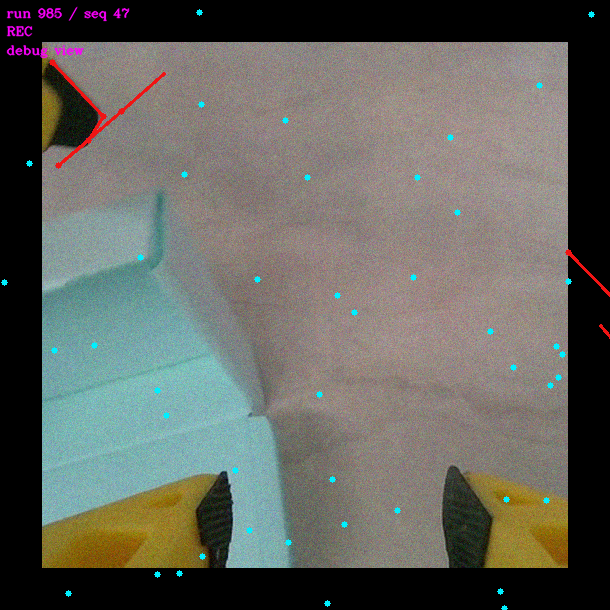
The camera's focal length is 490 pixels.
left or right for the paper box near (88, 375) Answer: Aligning the TCP with the paper box near (88, 375) requires a shift to the left.
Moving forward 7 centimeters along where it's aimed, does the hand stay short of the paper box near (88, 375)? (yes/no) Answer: yes
